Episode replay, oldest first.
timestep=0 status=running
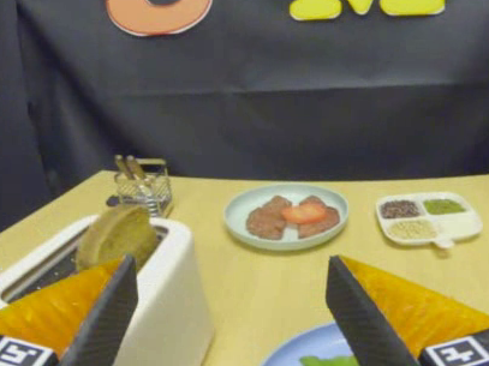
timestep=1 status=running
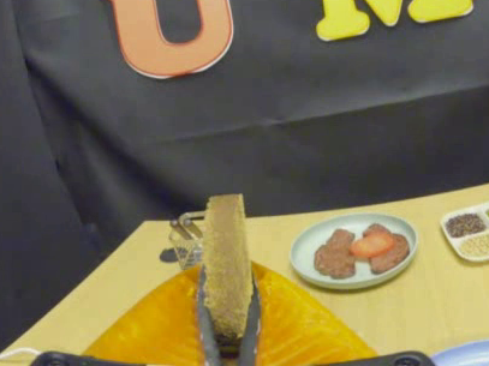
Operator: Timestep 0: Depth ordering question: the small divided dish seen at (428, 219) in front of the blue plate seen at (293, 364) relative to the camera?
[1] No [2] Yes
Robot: 1
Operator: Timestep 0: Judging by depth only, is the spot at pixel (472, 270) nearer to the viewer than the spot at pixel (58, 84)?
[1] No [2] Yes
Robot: 2
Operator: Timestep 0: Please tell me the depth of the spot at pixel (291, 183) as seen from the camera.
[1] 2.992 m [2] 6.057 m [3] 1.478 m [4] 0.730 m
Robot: 4
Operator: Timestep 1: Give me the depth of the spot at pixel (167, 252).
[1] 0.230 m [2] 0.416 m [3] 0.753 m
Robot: 3
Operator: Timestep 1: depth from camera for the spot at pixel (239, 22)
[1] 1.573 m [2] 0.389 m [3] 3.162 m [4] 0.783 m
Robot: 4
